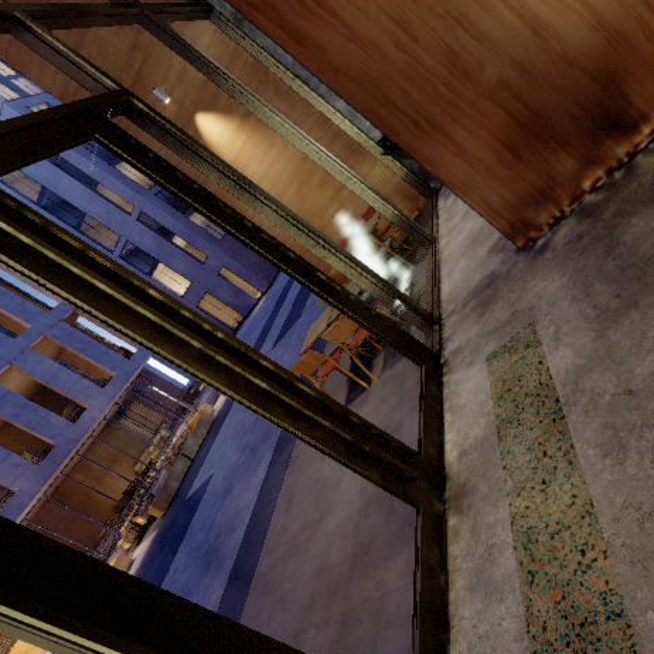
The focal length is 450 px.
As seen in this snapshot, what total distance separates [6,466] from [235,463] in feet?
36.8

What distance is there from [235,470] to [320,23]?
918 cm

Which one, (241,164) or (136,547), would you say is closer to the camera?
(241,164)

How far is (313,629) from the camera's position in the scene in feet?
11.8

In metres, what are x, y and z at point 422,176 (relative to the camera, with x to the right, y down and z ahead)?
(1.70, -2.66, 7.72)

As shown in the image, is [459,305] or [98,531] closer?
[459,305]

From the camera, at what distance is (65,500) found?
24.8m

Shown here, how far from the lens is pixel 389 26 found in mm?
3247

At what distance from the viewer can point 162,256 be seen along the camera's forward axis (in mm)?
35181

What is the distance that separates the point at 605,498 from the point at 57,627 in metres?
2.26

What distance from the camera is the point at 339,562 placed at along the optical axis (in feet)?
12.5

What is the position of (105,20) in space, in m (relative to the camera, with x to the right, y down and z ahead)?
(-2.28, -3.20, 4.76)

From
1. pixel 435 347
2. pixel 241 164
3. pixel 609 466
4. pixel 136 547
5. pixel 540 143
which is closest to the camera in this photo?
pixel 609 466

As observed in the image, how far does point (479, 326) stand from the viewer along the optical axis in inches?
157

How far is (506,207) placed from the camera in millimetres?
3852

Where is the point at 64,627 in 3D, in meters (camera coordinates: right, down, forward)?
(-0.87, 1.00, 1.63)

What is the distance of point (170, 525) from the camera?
13.2 m

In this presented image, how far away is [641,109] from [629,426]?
2550 millimetres

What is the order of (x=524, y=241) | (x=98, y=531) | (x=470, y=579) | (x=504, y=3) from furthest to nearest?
(x=98, y=531) → (x=524, y=241) → (x=504, y=3) → (x=470, y=579)

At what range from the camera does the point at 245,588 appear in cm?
621

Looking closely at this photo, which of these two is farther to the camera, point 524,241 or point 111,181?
point 111,181

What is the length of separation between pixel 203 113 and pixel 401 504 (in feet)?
23.7

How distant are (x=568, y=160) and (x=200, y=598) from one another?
798 cm
